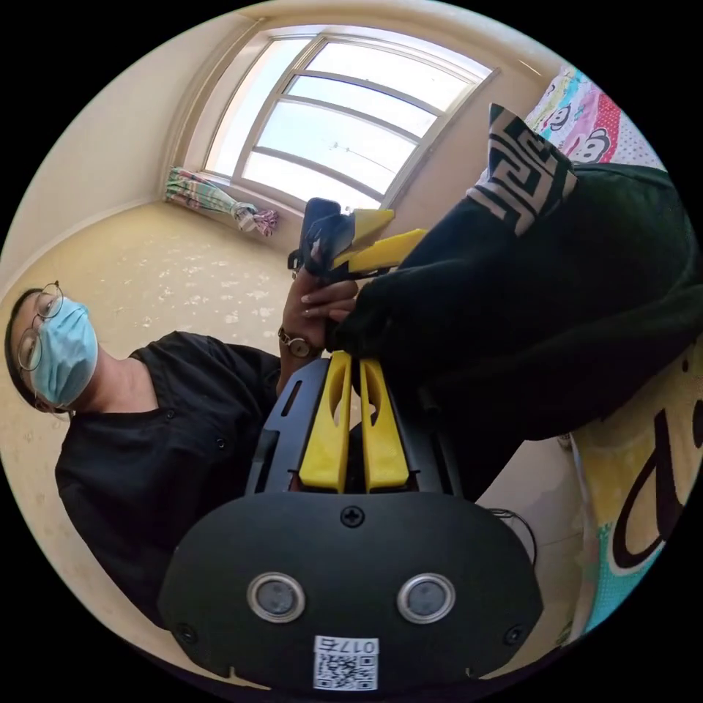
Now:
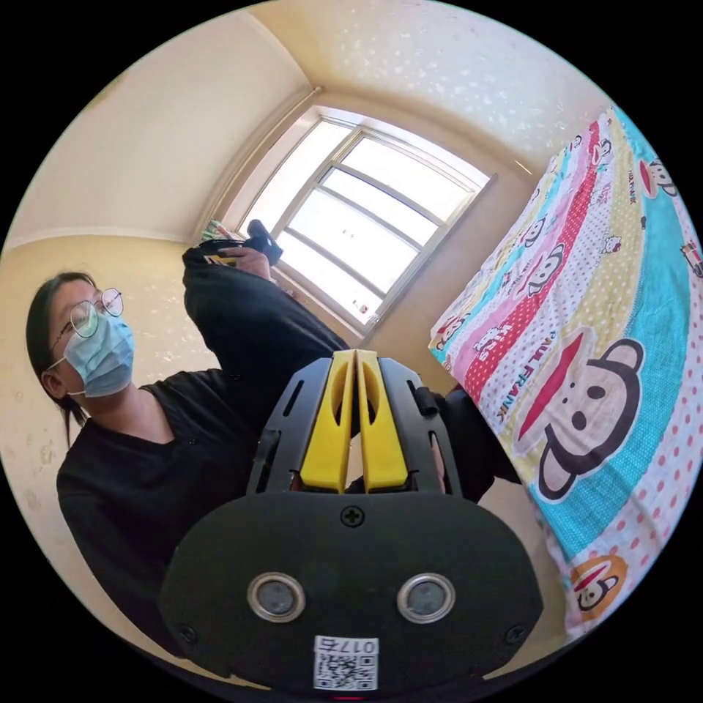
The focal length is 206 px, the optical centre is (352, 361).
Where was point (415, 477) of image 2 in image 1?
on the gripper
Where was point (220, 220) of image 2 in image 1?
[182, 165]
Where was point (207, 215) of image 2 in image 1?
[167, 164]
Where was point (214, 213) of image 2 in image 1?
[173, 160]
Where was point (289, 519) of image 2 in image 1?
on the gripper
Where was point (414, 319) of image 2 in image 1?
[421, 219]
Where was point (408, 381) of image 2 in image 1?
moved
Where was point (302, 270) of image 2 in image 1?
[281, 187]
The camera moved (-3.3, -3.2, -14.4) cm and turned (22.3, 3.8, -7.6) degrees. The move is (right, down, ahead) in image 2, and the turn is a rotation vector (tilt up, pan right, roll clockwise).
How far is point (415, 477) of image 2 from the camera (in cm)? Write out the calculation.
In image 1: it moves with the camera, so can't triangulate
Depth by eye ≈ 5.8 cm
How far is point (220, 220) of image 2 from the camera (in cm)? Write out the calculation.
In image 1: (182, 165)
Lens distortion: too large to triangulate
Depth by eye ≈ 173.1 cm
